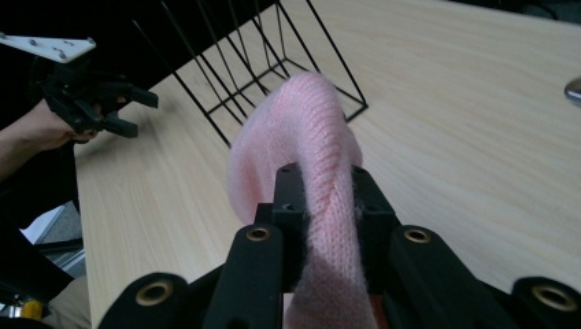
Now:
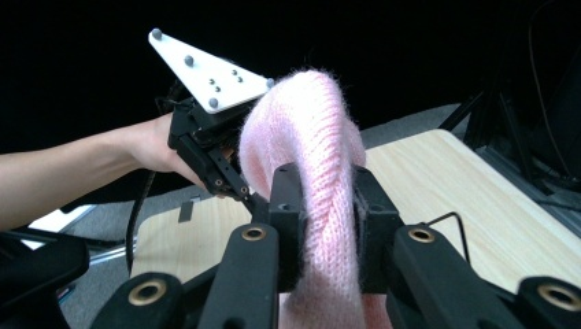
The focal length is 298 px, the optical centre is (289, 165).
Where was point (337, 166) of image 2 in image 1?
moved
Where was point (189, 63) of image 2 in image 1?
moved
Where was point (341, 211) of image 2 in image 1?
moved
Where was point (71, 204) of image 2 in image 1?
[29, 217]
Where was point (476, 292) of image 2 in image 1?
on the gripper
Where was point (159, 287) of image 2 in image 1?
on the gripper
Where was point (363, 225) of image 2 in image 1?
on the gripper
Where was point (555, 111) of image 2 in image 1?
out of view
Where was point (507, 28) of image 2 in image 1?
out of view
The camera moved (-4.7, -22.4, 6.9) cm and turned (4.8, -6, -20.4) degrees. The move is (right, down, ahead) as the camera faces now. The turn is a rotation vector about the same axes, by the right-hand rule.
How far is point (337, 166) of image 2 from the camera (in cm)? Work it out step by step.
Same point in image 1: it moved, so can't triangulate
Depth ≈ 8.7 cm
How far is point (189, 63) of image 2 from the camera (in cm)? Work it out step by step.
Same point in image 1: it moved, so can't triangulate
Depth ≈ 21.0 cm
